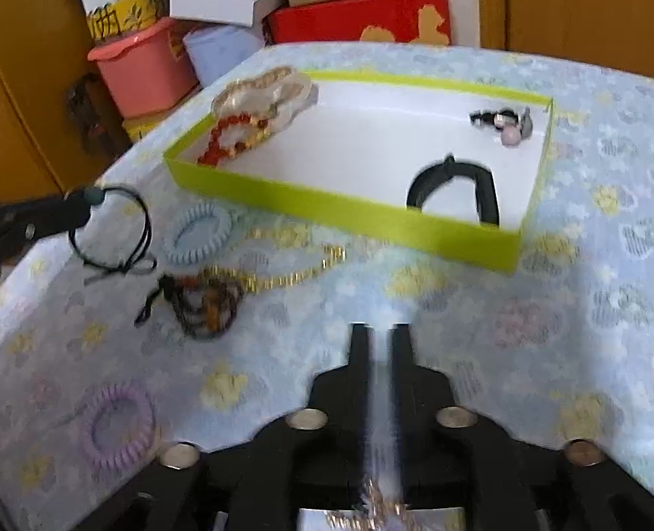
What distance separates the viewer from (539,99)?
0.262 metres

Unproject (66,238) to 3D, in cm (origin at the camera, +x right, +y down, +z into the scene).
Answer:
(-24.9, -2.0, 33.4)

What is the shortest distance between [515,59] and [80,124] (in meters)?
0.925

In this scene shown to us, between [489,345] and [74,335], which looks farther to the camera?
[74,335]

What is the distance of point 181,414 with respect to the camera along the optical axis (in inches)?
7.86

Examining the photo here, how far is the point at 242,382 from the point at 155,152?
0.964ft

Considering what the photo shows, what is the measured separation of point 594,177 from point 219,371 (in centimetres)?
27.3

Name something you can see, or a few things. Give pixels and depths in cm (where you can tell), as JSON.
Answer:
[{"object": "purple coil hair tie", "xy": [118, 426]}, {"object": "gold rhinestone brooch", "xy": [380, 518]}, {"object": "blue coil tie", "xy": [197, 234]}, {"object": "bench", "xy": [648, 307], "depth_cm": 17.2}]

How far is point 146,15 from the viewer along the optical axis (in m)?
0.755

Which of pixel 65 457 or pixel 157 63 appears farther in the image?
pixel 157 63

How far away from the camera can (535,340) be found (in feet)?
0.597

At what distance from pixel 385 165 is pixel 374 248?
3.17 inches

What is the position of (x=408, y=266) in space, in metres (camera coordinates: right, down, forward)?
(0.046, 0.001, 0.231)

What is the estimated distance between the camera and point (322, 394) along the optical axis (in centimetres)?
9.2

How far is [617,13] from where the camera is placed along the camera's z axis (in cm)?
69.4

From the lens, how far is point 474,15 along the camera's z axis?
85.0 cm

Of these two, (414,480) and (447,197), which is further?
(447,197)

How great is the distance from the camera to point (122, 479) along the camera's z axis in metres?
0.178
